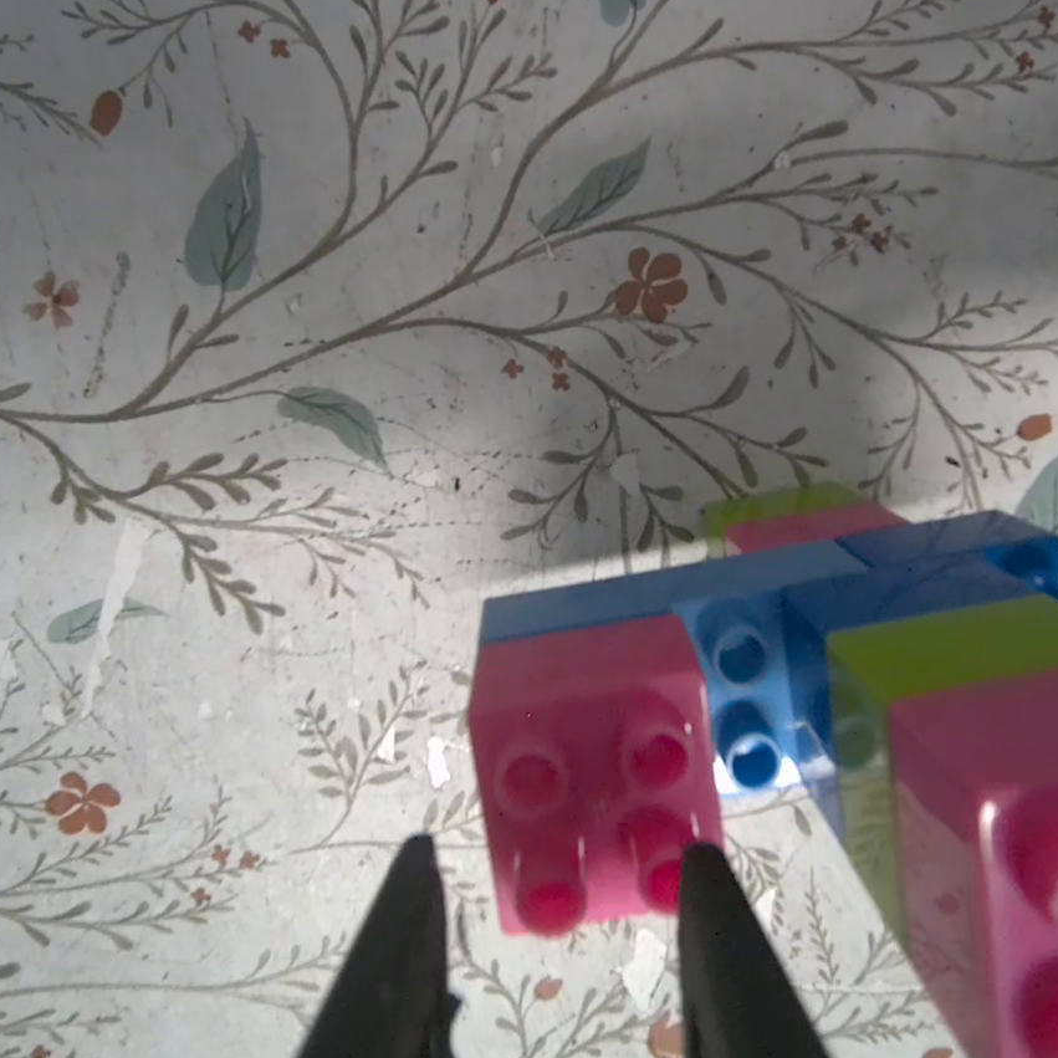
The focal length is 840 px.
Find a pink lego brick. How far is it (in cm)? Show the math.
Pixel: (592, 716)
Edge pixels: (481, 797), (711, 759)
Apparent size = sqrt((711 - 481)^2 + (797 - 759)^2) = 233 px
Real size: about 3.0 cm
Distance = focal length * real size / apparent size = 840 * 3.0 / 233 = 10.8 cm
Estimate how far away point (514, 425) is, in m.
0.18
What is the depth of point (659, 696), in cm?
11.0
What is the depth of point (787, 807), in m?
0.20
